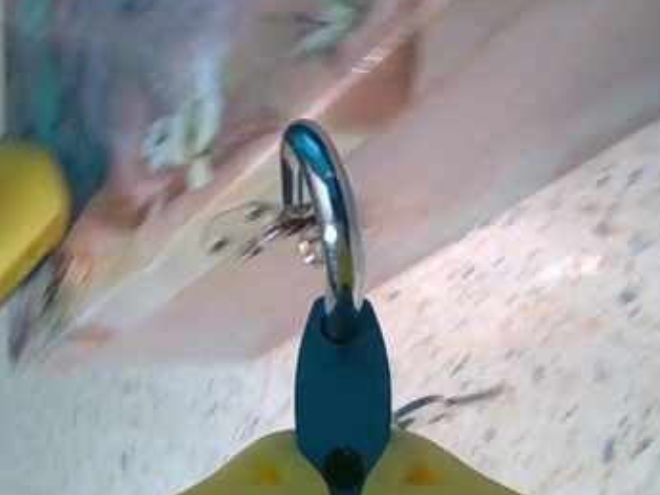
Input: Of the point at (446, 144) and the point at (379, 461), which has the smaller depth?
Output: The point at (379, 461) is in front.
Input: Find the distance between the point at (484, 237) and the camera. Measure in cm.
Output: Roughly 21.0cm from the viewpoint.
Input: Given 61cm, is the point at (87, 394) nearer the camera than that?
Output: yes
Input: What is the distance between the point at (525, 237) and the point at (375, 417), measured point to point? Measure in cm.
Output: Somewhere around 12.1cm.
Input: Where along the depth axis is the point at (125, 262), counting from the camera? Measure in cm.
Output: Roughly 19.0cm from the viewpoint.
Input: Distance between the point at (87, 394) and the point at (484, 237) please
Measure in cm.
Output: 27.5cm
